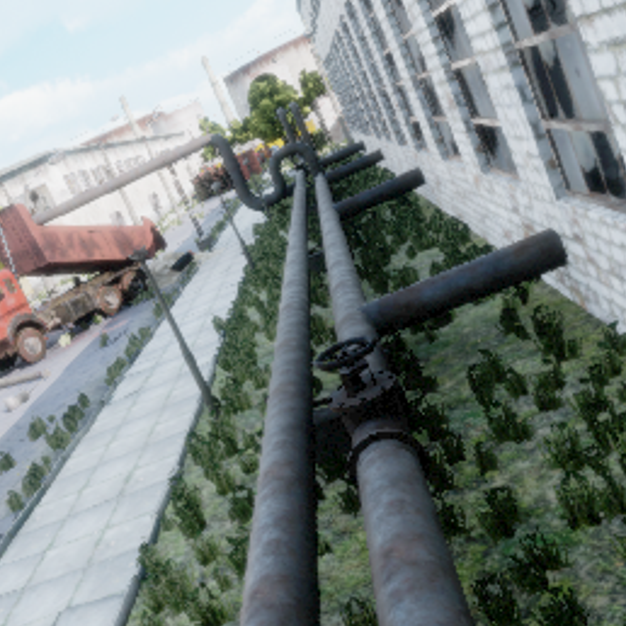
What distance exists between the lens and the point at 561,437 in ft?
28.7

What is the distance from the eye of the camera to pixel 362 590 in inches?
292

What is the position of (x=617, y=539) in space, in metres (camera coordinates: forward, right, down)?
(6.48, 2.36, 1.81)

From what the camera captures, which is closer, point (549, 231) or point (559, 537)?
point (559, 537)

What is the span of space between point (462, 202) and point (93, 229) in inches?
697

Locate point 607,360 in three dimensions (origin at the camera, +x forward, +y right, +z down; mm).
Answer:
(10091, 3535, 598)

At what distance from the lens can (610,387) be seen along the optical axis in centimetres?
942

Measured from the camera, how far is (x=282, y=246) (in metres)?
28.0

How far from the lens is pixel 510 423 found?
29.9ft

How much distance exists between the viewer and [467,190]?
1792 cm

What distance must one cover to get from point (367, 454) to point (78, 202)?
35562mm

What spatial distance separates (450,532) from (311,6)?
135 feet

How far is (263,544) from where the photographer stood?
20.5 feet

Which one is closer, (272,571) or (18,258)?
(272,571)

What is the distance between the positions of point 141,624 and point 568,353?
628 centimetres

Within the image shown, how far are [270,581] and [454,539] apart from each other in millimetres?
2592

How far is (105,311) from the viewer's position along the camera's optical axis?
104ft

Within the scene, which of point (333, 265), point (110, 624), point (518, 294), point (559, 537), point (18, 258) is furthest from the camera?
point (18, 258)

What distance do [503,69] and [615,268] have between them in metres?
3.12

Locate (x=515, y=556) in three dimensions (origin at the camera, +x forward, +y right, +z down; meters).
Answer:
(6.68, 1.63, 2.03)

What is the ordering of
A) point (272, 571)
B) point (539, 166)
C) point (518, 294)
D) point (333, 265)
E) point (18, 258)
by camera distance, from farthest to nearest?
point (18, 258) → point (333, 265) → point (518, 294) → point (539, 166) → point (272, 571)

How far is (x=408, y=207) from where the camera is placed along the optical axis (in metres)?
25.5

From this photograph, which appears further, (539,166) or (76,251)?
(76,251)
